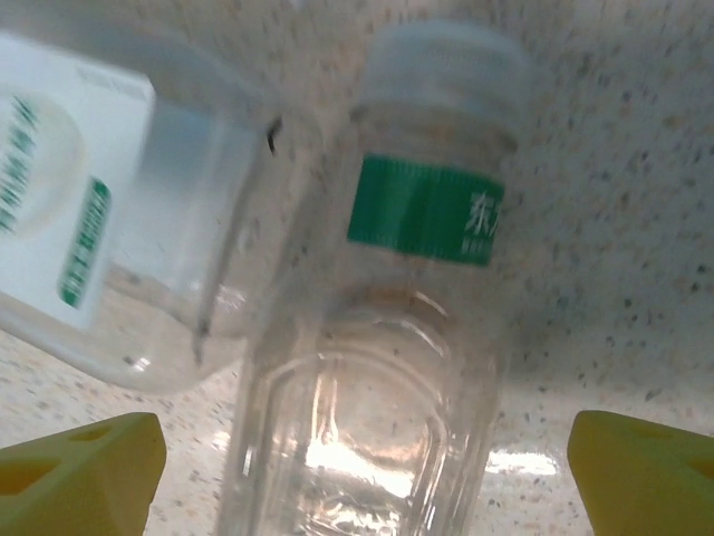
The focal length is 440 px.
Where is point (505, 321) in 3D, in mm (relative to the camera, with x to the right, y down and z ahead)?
(45, 15, 134)

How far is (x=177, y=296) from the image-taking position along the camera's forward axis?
0.355ft

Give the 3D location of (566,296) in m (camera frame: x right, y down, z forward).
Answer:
(0.062, 0.007, 0.129)

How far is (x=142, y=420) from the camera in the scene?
0.09 metres

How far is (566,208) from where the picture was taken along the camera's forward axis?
12.8 cm

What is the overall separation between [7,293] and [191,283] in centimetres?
4.8

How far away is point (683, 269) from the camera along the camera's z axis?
122 mm

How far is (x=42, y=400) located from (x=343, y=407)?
4.95 inches

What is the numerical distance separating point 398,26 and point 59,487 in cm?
14.0

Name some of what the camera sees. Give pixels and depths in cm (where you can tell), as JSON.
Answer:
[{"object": "green-banded bottle", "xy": [379, 369]}, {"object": "white-label bottle", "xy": [67, 190], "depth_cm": 10.4}]

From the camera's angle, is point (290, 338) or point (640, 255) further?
point (290, 338)

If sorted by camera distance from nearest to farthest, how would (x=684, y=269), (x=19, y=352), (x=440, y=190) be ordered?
(x=440, y=190), (x=684, y=269), (x=19, y=352)

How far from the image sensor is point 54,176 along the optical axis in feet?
0.34

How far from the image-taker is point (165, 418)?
0.16 m

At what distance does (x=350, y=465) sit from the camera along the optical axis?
0.15m

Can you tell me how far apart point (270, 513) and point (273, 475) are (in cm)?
1.5

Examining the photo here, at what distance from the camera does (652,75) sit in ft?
0.40
